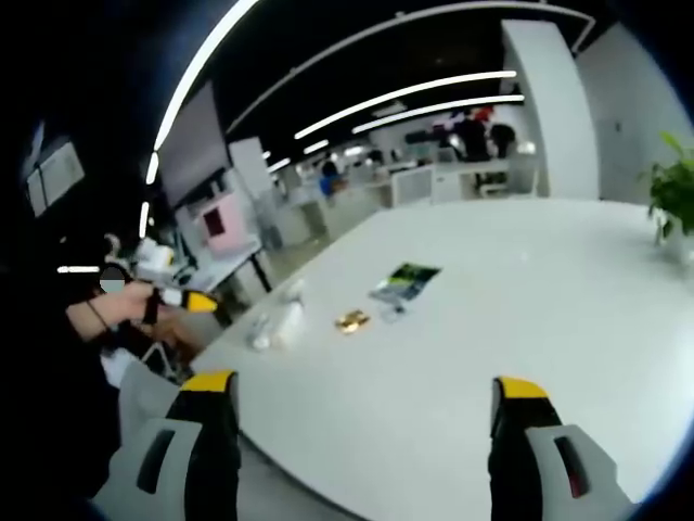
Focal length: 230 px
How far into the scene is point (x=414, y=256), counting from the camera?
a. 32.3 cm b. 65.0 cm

b

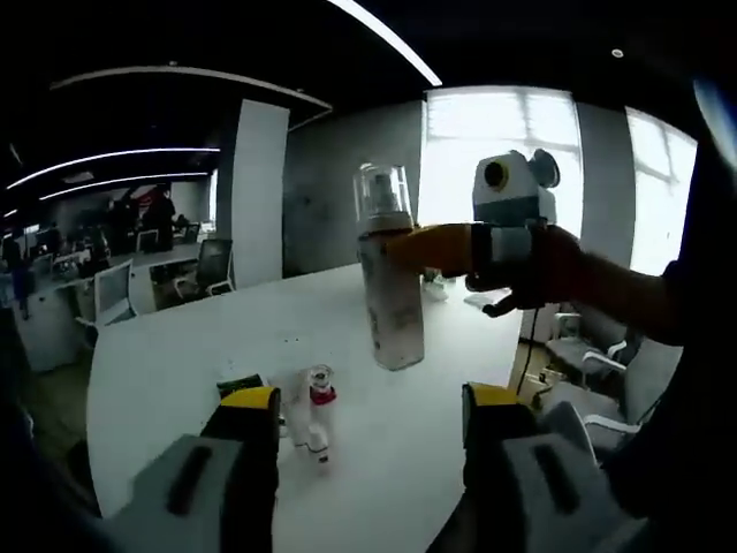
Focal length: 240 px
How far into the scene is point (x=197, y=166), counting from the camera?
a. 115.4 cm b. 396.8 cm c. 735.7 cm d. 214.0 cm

b

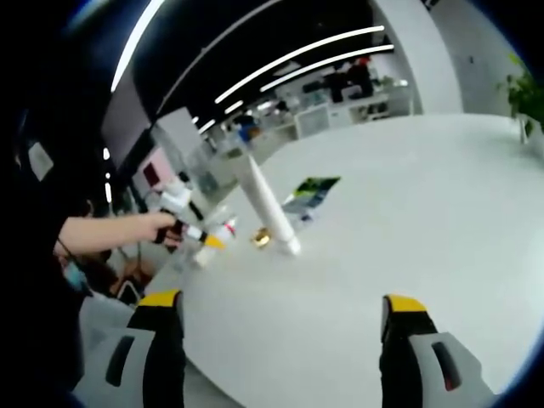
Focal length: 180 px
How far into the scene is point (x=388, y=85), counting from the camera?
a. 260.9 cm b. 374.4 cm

a

